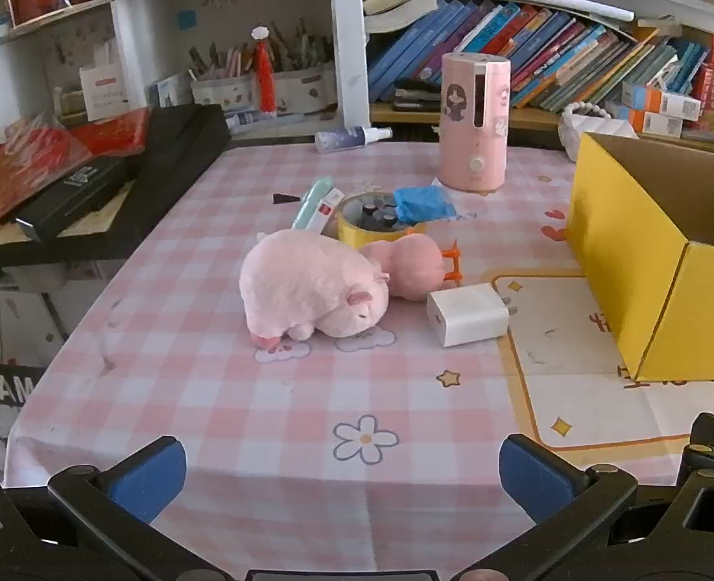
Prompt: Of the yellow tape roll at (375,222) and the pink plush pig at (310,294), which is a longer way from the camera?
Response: the yellow tape roll

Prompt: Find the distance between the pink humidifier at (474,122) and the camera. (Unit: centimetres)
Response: around 52.1 centimetres

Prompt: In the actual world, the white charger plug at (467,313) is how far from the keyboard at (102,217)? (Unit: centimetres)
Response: around 46.3 centimetres

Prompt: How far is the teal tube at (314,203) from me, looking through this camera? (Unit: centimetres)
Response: around 46.0 centimetres

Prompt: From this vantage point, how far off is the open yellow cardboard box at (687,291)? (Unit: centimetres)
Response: around 26.4 centimetres

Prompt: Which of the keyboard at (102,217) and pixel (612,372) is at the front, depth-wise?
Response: pixel (612,372)

